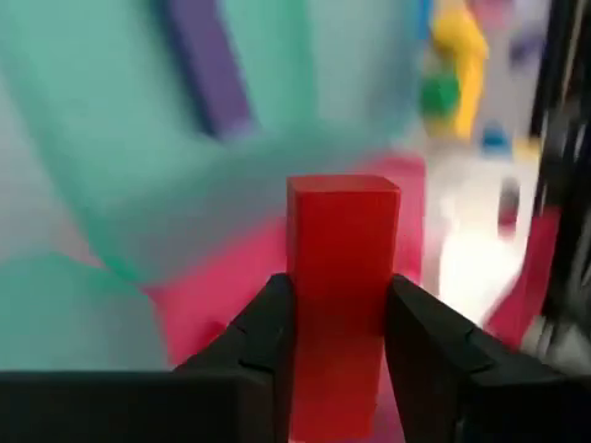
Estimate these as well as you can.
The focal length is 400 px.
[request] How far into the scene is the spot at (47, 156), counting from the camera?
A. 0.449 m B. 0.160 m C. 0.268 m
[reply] B
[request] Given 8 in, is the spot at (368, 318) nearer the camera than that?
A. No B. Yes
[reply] B
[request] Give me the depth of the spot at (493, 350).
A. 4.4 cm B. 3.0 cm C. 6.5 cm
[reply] C
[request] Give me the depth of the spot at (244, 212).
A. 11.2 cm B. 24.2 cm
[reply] B
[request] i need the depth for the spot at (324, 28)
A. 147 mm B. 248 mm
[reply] B
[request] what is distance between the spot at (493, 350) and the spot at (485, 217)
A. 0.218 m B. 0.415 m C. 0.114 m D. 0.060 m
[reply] B
